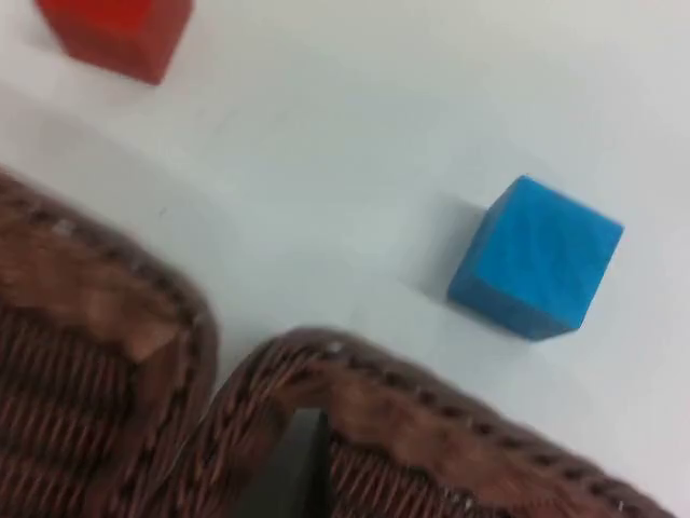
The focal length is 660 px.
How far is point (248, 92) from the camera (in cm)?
32.7
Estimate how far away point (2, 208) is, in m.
0.239
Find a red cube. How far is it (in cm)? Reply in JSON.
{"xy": [125, 37], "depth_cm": 28.3}
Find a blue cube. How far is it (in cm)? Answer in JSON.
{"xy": [530, 272], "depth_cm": 26.7}
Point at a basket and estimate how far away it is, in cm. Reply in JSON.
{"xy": [109, 337], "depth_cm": 27.0}
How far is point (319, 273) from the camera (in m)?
0.310
